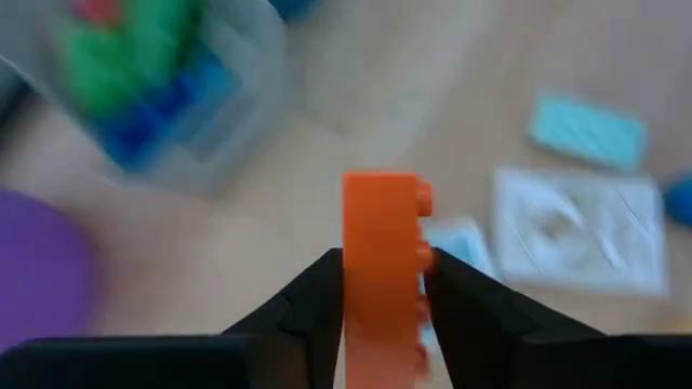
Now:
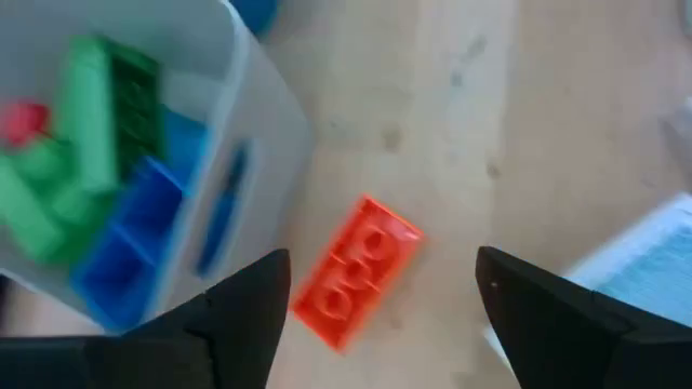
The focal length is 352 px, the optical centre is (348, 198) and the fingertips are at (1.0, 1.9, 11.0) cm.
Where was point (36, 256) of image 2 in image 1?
[88, 103]
